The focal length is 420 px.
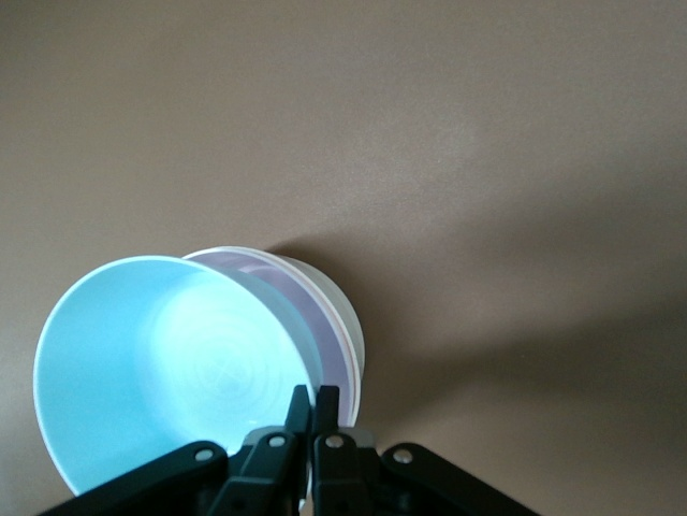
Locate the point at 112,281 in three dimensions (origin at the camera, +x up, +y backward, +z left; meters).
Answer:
(-0.009, -0.172, 0.098)

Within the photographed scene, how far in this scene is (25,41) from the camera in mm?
282

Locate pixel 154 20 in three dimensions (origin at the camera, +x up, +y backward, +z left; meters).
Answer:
(0.144, -0.248, 0.116)

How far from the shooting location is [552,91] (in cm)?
18.1

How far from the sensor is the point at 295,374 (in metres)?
0.20

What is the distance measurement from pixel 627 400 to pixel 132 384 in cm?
23.2

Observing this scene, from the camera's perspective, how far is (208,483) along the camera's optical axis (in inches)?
4.09

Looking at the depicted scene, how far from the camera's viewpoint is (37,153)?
0.29 m

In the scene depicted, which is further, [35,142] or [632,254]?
[35,142]

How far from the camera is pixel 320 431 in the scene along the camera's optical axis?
0.12m

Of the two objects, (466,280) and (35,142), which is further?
(35,142)

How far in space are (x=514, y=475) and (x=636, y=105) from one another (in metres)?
0.18

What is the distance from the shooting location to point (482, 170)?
0.20m

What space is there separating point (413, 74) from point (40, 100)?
0.26m

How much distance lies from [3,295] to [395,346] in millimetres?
306

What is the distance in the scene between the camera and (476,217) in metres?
0.20

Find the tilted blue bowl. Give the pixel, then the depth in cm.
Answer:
(172, 371), 21.1 cm

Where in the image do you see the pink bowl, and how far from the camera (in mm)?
(305, 301), 186 mm

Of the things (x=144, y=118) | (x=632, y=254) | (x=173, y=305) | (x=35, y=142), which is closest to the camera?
(x=632, y=254)
